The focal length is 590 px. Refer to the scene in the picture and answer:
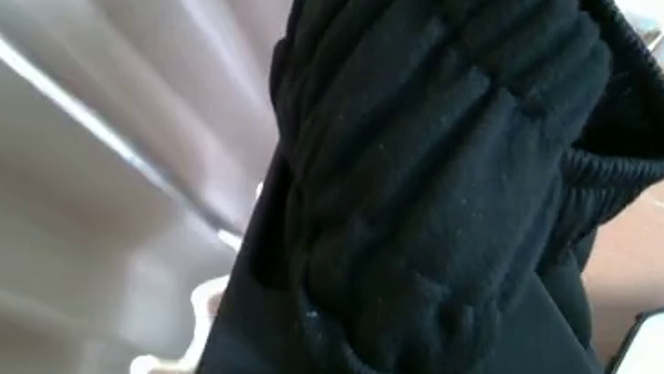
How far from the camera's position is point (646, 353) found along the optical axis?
96.2 cm

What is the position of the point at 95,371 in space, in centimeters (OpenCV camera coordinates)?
(-44.8, 34.7, 113.7)

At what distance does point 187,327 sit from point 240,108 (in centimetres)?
53.5

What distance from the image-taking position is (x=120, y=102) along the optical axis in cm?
86.1

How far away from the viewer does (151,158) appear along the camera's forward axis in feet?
3.154

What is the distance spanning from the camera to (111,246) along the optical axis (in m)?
1.005

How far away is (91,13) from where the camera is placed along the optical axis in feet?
2.465

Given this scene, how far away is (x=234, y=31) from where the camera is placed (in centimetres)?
98.7

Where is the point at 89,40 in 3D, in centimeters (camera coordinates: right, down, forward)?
(-32.2, -19.5, 76.5)

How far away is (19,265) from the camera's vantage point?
839 millimetres

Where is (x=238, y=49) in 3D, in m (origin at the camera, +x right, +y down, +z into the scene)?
(-0.163, -0.240, 1.015)

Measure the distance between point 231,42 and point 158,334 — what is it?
25.25 inches

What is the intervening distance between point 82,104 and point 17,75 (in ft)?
0.362

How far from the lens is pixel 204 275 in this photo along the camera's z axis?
1.289 meters

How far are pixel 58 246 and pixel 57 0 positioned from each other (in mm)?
383

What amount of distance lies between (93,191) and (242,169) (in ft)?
1.166

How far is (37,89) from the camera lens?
72.6 centimetres

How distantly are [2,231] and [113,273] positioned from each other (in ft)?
0.869
